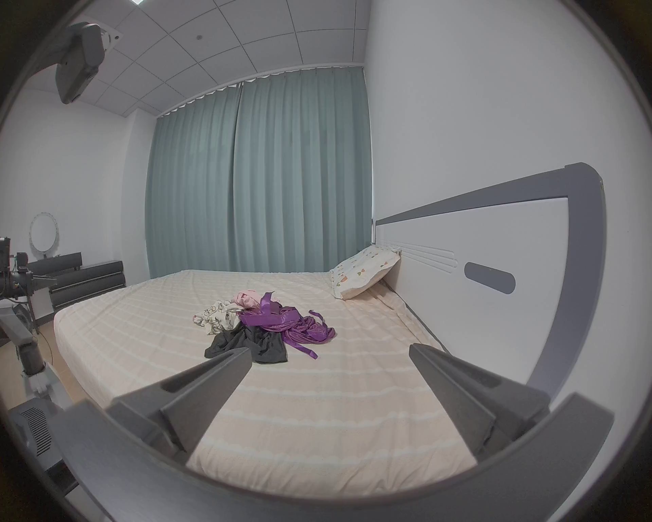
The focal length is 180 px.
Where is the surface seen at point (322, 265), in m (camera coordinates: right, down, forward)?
(-0.033, 0.049, 1.924)

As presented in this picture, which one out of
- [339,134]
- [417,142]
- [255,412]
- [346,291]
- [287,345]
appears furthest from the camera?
[339,134]

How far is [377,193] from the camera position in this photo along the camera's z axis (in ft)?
4.748

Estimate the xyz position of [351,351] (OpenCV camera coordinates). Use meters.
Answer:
(0.080, 0.277, 0.499)

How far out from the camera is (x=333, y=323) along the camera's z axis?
26.38 inches

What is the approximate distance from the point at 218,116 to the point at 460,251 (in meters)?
2.912

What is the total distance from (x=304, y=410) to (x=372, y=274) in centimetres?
69.4

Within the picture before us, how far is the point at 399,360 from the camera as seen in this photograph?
44.4cm

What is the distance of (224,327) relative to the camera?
535 mm

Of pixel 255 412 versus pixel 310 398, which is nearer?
pixel 255 412

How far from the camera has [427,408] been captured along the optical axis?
26.9cm

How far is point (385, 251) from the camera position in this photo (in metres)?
0.938

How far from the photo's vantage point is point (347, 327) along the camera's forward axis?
2.118 feet

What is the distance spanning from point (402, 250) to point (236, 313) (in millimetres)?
792

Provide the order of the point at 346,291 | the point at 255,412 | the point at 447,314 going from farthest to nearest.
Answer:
the point at 346,291, the point at 447,314, the point at 255,412

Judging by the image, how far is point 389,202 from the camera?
110.2cm

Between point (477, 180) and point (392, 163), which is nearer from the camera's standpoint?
point (477, 180)

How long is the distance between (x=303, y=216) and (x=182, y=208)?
171.2cm

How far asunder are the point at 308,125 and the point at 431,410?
2339mm

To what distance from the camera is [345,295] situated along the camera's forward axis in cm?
89.7

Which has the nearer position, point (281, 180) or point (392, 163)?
point (392, 163)

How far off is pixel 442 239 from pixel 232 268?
82.77 inches

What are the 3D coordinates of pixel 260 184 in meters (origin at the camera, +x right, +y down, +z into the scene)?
(-0.727, -0.859, 1.813)
